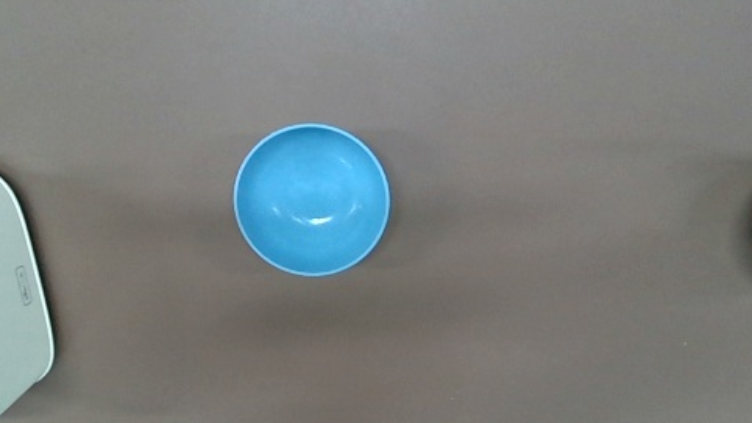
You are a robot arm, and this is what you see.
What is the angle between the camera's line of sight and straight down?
14°
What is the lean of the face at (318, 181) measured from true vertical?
87°
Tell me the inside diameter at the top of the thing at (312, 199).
5 inches
